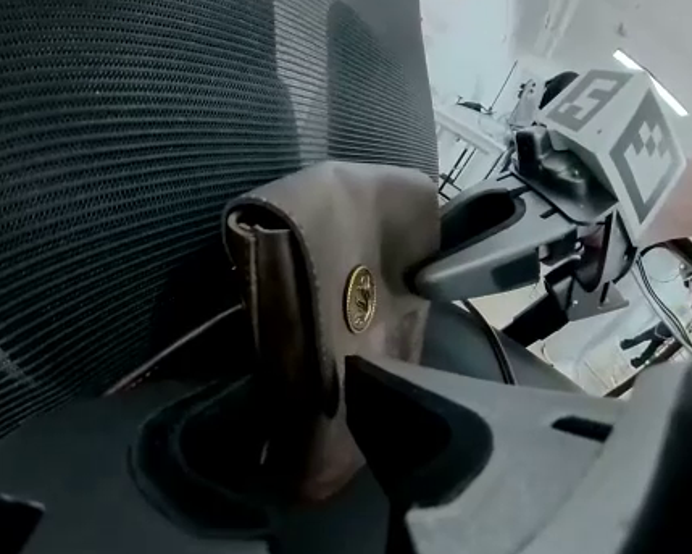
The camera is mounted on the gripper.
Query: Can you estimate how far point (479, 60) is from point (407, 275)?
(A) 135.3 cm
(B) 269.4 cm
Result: B
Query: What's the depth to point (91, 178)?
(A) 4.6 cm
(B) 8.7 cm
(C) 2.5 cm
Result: A
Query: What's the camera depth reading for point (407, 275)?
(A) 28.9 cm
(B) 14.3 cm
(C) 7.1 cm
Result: B
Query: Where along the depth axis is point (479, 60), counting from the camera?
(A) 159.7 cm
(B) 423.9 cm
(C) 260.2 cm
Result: A
